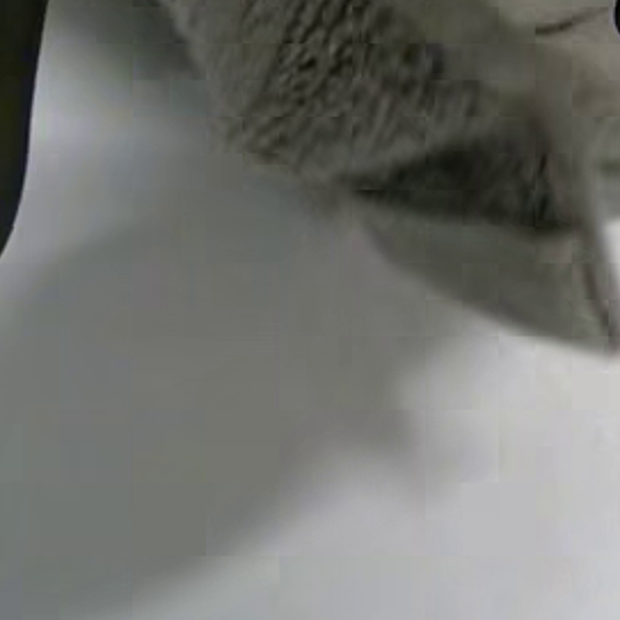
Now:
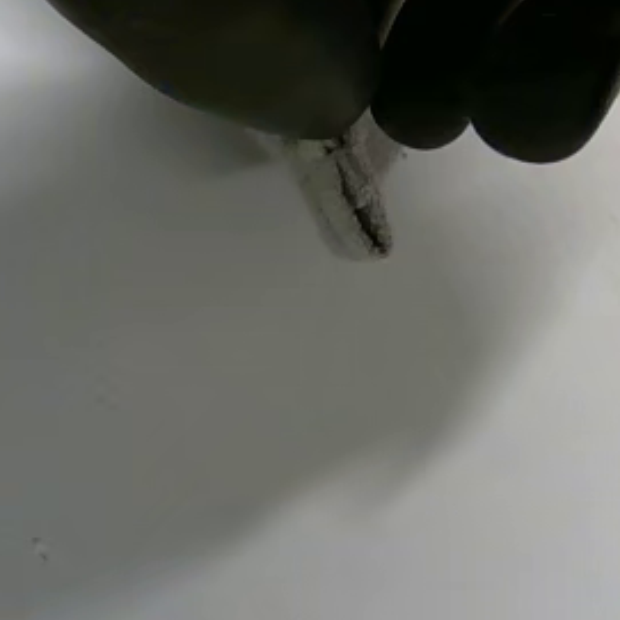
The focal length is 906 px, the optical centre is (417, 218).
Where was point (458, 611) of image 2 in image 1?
out of view
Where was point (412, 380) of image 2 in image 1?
out of view
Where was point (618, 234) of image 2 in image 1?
out of view
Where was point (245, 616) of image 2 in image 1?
out of view
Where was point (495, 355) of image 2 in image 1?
out of view
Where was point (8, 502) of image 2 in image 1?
out of view
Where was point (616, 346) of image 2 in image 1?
out of view
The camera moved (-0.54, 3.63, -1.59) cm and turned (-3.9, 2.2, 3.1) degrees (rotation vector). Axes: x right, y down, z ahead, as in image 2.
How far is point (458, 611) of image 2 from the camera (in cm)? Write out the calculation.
In image 1: out of view, so can't triangulate
Depth by eye ≈ 14.8 cm
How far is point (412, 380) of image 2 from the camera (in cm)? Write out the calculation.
In image 1: out of view, so can't triangulate
Depth by eye ≈ 16.8 cm
